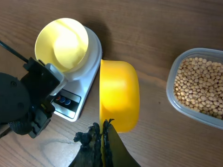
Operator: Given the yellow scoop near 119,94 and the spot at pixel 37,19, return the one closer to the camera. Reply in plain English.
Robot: Between the yellow scoop near 119,94 and the spot at pixel 37,19, the one that comes first in depth is the yellow scoop near 119,94.
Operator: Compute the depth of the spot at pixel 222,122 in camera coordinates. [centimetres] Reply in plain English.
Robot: The depth of the spot at pixel 222,122 is 25.0 cm.
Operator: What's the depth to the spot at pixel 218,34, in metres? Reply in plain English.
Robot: The estimated depth of the spot at pixel 218,34 from the camera is 0.342 m.
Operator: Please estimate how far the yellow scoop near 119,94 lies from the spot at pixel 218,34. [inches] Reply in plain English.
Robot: In the real scene, the yellow scoop near 119,94 and the spot at pixel 218,34 are separated by 13.5 in, point to point.
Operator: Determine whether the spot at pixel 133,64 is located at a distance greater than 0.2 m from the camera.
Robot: Yep.
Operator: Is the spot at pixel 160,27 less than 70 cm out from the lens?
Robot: Yep.
